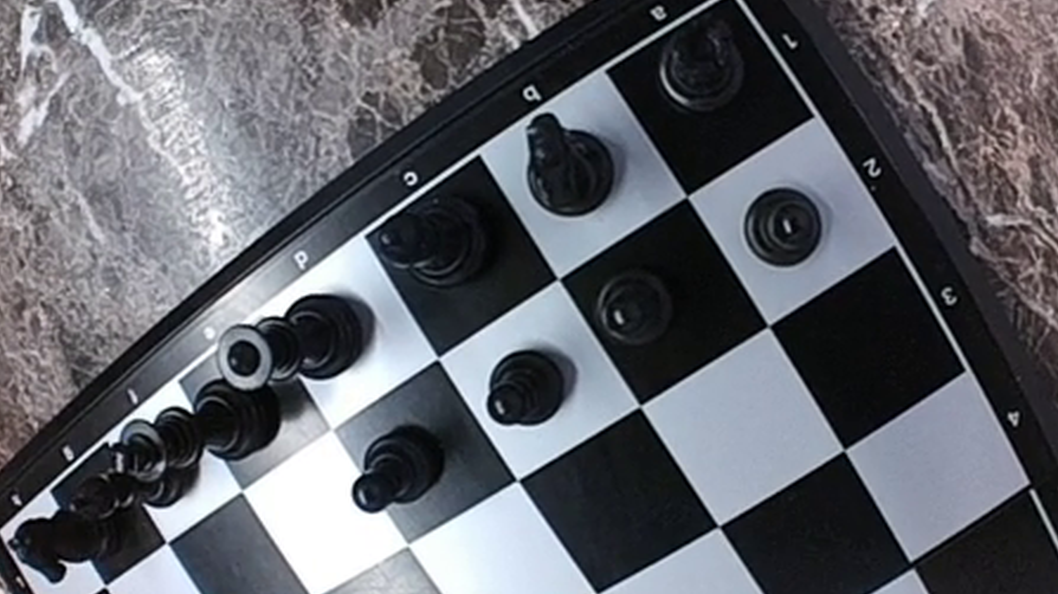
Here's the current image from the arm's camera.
The tiny black plastic chessman at pixel <697, 60> is roughly 0.017 m across.
The Euclidean distance from the board at pixel <820, 486> to the black chessmen at pixel <571, 171> measures 0.084 m.
